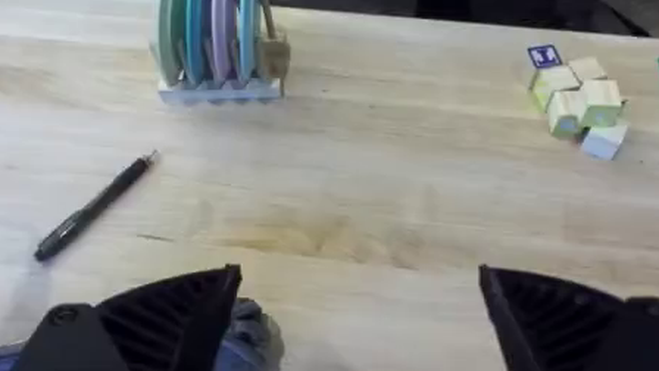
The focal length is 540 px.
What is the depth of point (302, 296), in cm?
45.7
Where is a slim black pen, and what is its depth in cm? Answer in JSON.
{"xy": [86, 215], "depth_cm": 49.4}
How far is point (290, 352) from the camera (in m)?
0.434
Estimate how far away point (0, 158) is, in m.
0.534
